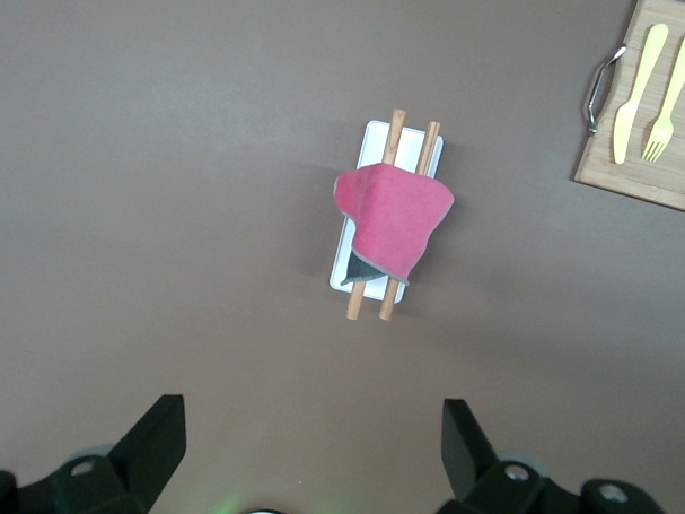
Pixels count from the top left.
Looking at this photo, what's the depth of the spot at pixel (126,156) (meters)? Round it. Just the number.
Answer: 0.62
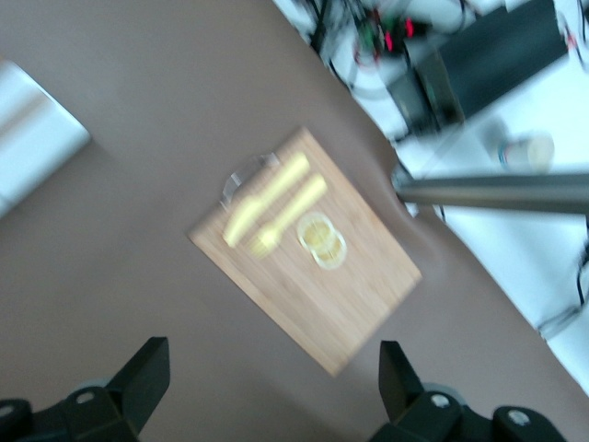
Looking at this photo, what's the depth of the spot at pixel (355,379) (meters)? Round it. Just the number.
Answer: 0.63
